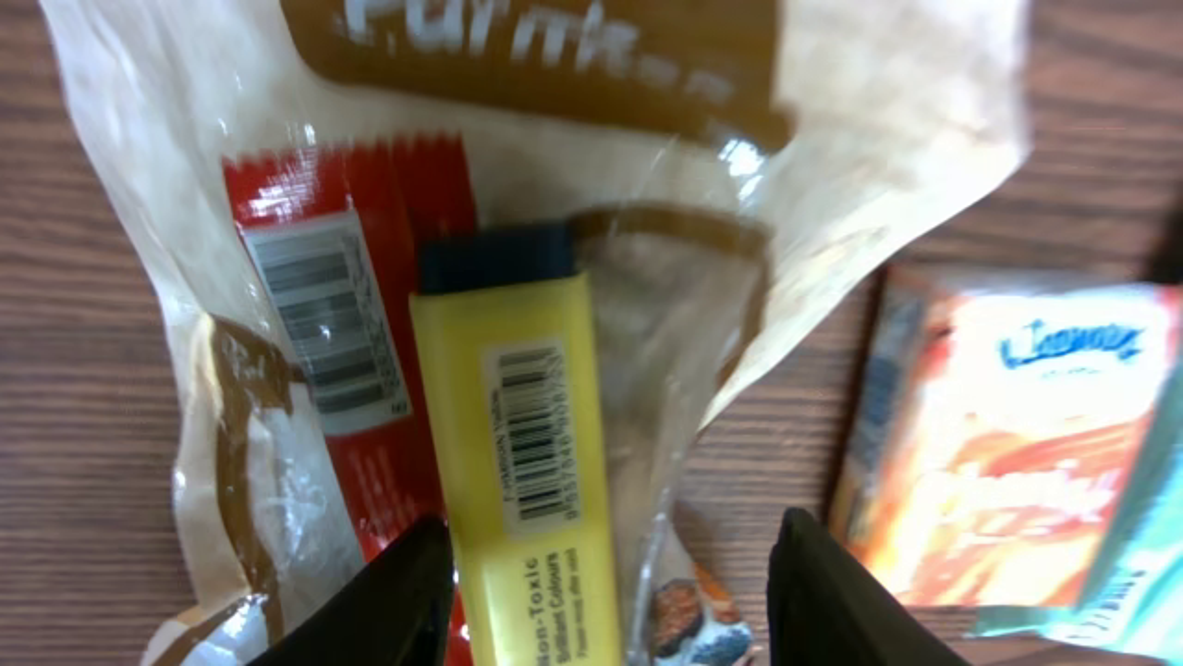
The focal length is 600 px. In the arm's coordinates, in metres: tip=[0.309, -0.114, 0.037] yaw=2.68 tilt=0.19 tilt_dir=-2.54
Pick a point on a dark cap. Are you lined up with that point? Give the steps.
Dark cap: pixel (496, 259)
Where the gripper would land: (586, 540)
Offset right in the image ~ -0.013 m
Offset up in the image ~ 0.045 m
Image right, in the arm's axes = (cos(yaw), sin(yaw)) = (cos(2.68), sin(2.68)) = (-0.895, 0.445)
Image up, in the arm's axes = (-sin(yaw), cos(yaw)) = (-0.445, -0.895)
Move = offset right * image right + offset up * image up = -0.013 * (-0.895, 0.445) + 0.045 * (-0.445, -0.895) = (-0.008, -0.046) m
Target = tip + move = (0.309, -0.114) + (-0.008, -0.046) = (0.301, -0.160) m
Distance to move = sqrt((-0.008)**2 + (-0.046)**2) = 0.047 m
Lined up (within 0.02 m)? 0.047 >= 0.02, so no
